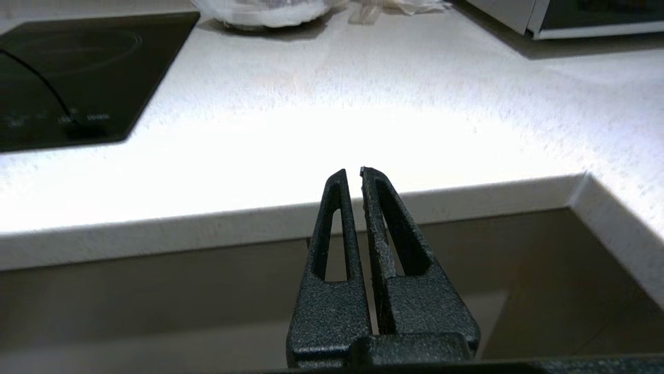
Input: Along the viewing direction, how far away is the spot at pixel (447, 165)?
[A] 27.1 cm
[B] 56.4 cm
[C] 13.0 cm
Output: A
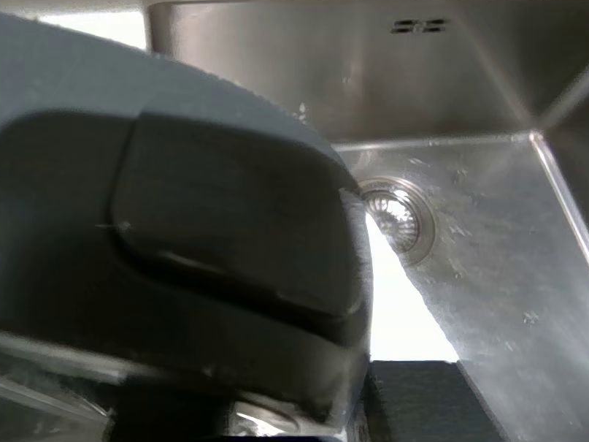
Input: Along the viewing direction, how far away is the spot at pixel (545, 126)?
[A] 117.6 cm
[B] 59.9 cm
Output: B
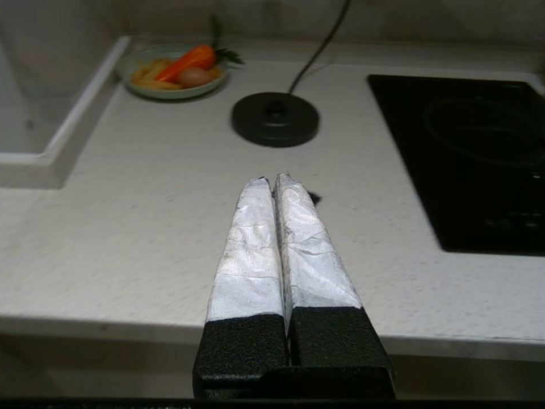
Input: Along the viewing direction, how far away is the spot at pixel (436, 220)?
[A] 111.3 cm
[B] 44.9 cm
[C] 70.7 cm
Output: B
